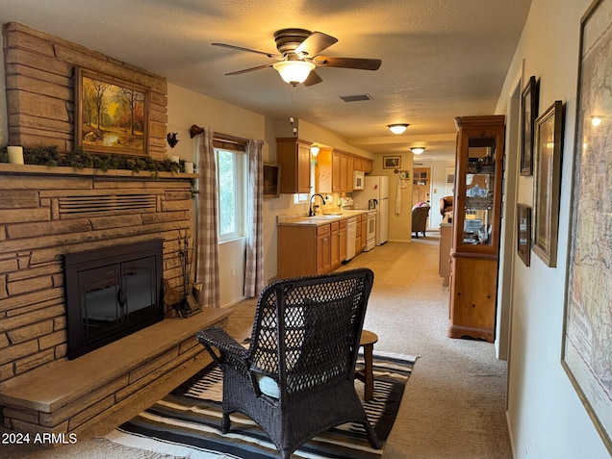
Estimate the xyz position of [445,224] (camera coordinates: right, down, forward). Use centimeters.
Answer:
(200, -7, 585)

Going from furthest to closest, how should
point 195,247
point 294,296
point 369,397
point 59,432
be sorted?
1. point 195,247
2. point 369,397
3. point 59,432
4. point 294,296

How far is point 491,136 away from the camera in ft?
12.1

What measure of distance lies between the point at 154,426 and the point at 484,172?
3357 mm

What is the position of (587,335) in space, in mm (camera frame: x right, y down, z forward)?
(655, 246, 945)

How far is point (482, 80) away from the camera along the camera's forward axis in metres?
3.74

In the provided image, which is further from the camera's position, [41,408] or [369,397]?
[369,397]

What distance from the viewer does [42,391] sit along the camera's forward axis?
7.68 ft

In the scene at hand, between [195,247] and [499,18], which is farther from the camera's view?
[195,247]

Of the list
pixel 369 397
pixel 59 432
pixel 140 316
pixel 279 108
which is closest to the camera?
pixel 59 432

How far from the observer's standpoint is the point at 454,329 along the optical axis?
395 cm

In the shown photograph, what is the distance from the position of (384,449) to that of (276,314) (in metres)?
1.08

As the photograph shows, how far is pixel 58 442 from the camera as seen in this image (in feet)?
7.45

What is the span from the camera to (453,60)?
10.3ft

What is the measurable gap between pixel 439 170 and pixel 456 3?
475 inches

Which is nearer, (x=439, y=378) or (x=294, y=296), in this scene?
(x=294, y=296)

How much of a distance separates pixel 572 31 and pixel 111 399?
9.92 ft

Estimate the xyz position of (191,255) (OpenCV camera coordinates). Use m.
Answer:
(-1.16, 0.26, 4.10)

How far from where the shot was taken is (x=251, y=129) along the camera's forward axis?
5.31m

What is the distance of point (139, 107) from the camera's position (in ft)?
11.3

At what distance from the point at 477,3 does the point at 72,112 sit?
2.69 metres

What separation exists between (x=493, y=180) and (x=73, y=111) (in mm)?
3481

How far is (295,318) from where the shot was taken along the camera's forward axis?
1.96 meters
